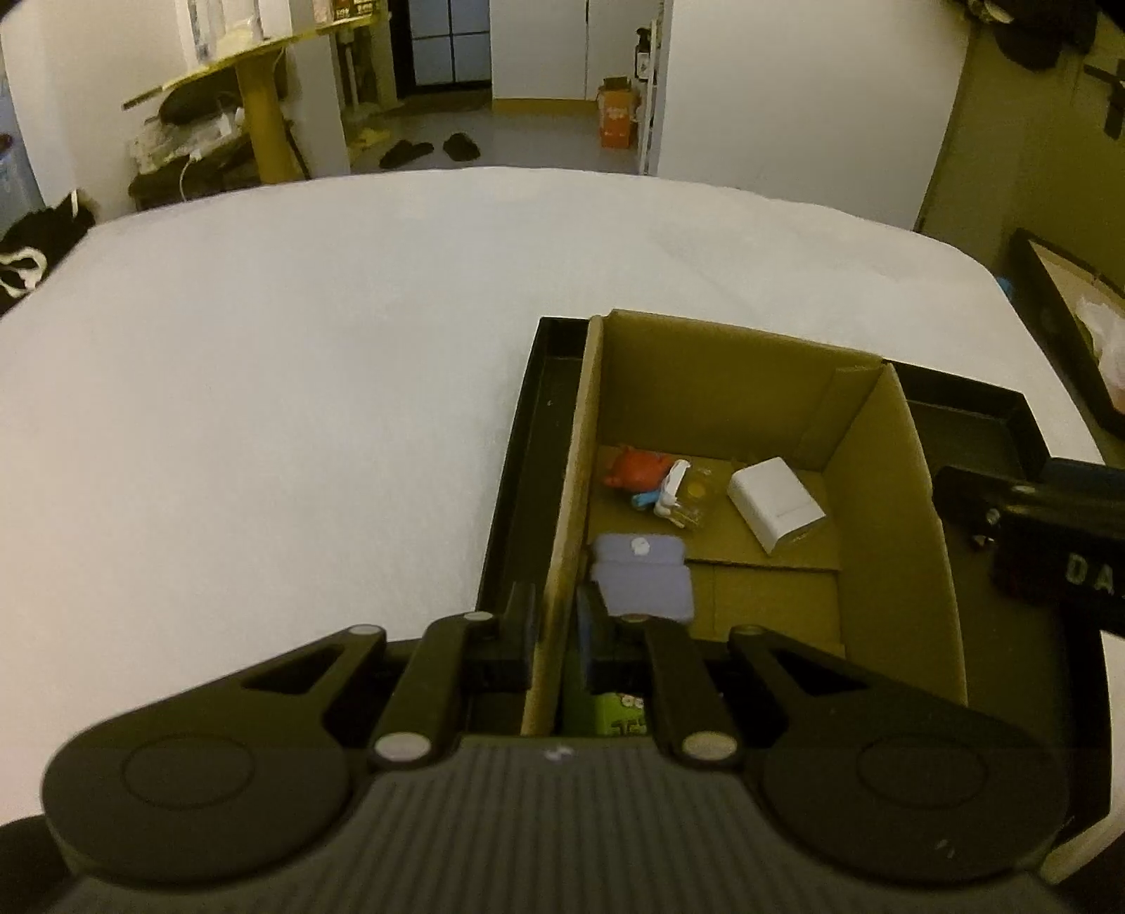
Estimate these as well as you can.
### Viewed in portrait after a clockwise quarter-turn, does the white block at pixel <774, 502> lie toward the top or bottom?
Bottom

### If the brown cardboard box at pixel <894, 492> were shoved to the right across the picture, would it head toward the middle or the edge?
The edge

